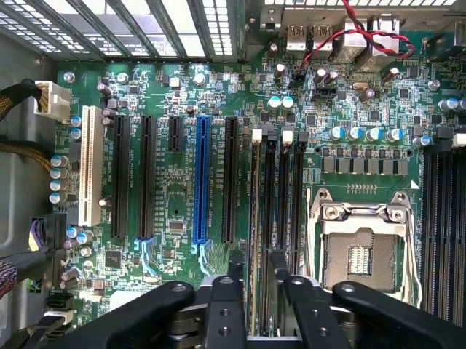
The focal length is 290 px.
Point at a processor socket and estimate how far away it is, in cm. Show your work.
Location: (360, 251)
Endpoints: (308, 244), (413, 248)
Apparent size = √((413 − 308)² + (248 − 244)²) = 105 px
True size ≈ 7.5 cm
Depth = focal length × true size / apparent size = 290 × 7.5 / 105 = 20.7 cm
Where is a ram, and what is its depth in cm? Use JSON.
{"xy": [255, 203], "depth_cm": 20.8}
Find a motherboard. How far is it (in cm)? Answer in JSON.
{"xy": [175, 203], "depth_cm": 21.3}
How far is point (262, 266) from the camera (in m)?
0.207
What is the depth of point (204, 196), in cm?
20.6
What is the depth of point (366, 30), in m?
0.180
